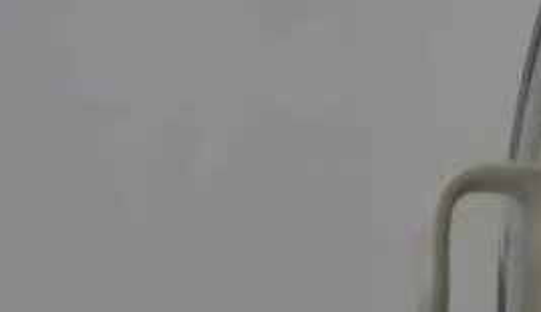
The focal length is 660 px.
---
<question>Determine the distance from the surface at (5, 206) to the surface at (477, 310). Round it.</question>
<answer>around 0.37 m</answer>
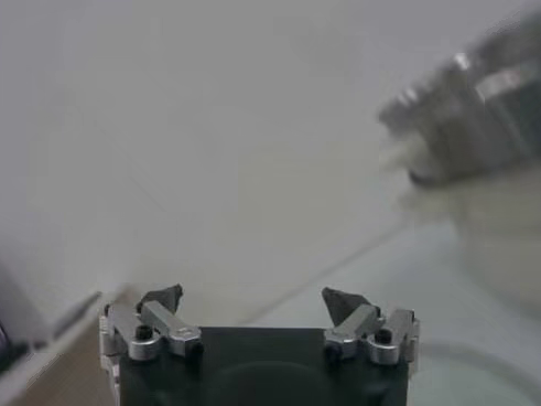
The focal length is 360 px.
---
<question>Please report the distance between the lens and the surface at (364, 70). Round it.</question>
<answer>around 0.65 m</answer>
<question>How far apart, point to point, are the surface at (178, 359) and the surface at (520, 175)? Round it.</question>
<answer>around 0.25 m</answer>
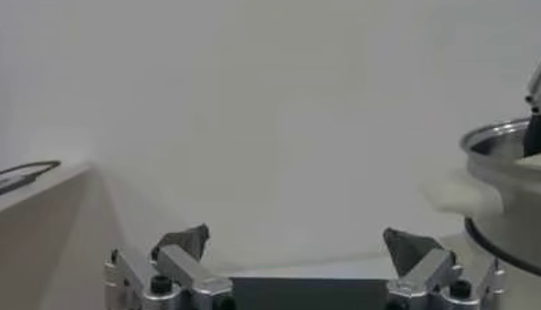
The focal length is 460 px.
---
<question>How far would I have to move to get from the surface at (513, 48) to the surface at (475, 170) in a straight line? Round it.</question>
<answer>around 0.38 m</answer>
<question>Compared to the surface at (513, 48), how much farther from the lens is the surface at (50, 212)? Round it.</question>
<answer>around 0.13 m</answer>
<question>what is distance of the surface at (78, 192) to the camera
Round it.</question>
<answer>around 0.75 m</answer>
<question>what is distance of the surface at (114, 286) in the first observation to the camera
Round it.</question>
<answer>around 0.52 m</answer>
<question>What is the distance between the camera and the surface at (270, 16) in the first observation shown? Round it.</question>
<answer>around 0.53 m</answer>
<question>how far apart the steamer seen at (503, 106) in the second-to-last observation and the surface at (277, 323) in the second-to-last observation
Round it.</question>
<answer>around 0.49 m</answer>
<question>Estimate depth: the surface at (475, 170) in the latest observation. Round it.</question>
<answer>around 0.35 m</answer>
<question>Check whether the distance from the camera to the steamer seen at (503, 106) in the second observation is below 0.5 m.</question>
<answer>yes</answer>
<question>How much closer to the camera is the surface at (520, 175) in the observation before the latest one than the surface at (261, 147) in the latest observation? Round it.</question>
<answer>0.44 m</answer>
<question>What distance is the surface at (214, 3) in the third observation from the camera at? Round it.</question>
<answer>around 0.67 m</answer>
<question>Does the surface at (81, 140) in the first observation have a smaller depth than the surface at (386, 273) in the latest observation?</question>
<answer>yes</answer>
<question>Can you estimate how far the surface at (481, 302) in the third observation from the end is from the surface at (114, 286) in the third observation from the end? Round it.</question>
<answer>around 0.28 m</answer>
